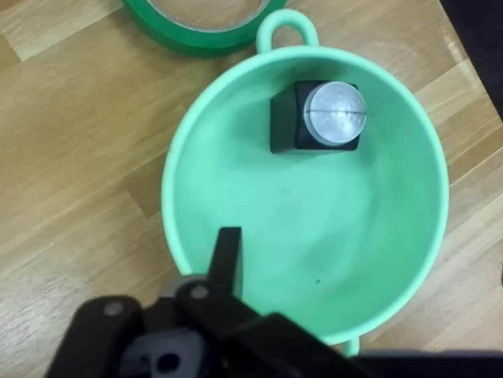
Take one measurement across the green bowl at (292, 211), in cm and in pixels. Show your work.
Physical span: about 15.4 cm
Opposite edges: (189, 109), (429, 270)
Span in the image = sqrt((429 - 189)^2 + (270 - 109)^2) = 289 px
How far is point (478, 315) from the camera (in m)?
0.333
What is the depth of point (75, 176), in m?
0.266
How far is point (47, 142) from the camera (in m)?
0.262
